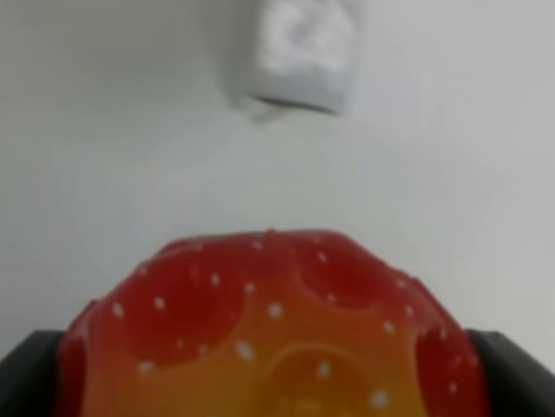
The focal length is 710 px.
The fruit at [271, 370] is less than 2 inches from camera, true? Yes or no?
no

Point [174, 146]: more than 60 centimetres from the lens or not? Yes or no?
no

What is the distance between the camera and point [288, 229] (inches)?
around 11.4 inches

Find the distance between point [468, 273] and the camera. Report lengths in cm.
around 28.8 centimetres

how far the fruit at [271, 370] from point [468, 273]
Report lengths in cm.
around 22.1 centimetres

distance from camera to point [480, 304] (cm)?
around 28.9 centimetres

